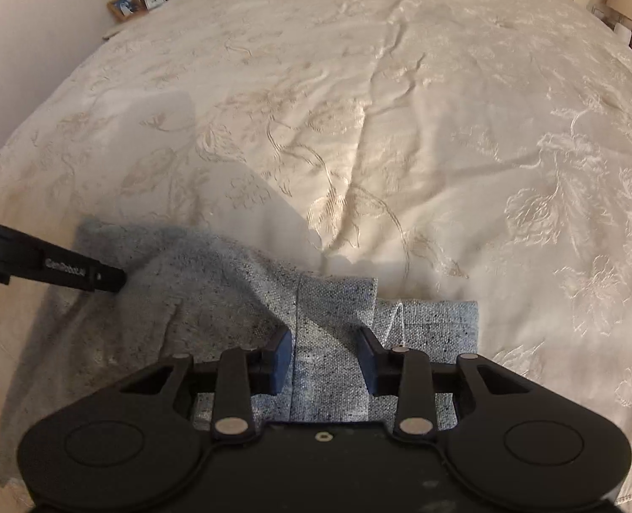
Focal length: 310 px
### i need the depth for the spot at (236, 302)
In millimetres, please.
Roughly 156 millimetres from the viewpoint.

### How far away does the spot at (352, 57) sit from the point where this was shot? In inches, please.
I'd estimate 13.4 inches.

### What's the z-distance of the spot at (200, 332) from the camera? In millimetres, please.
156 millimetres, roughly.

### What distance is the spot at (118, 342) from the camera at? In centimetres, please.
16.2 centimetres from the camera.

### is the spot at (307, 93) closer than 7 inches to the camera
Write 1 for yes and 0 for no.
0

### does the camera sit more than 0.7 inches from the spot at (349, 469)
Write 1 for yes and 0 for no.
1

